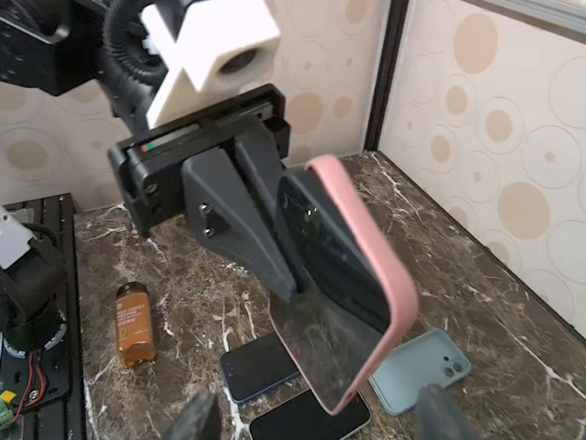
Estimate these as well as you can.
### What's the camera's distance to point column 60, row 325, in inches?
22.1 inches from the camera.

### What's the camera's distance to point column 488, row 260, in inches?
29.3 inches from the camera.

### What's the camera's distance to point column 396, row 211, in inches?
32.7 inches from the camera.

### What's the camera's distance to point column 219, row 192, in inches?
7.5 inches from the camera.

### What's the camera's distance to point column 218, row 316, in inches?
24.2 inches from the camera.

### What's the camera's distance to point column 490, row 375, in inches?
22.5 inches from the camera.

